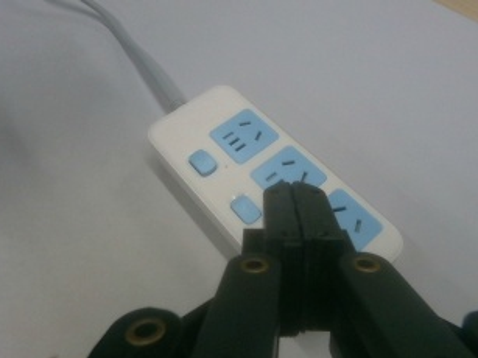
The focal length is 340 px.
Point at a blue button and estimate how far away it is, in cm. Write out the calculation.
Location: (243, 206)
Edges: (235, 199), (256, 220)
Apparent size = √((256 − 235)² + (220 − 199)²) = 30 px
Real size ≈ 1.7 cm
Distance from the camera = focal length × real size / apparent size = 340 × 1.7 / 30 = 19.3 cm
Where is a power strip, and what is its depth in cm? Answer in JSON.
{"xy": [228, 151], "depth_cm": 21.4}
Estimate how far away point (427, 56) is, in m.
0.294
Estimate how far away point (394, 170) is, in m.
0.238
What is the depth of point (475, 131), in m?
0.253
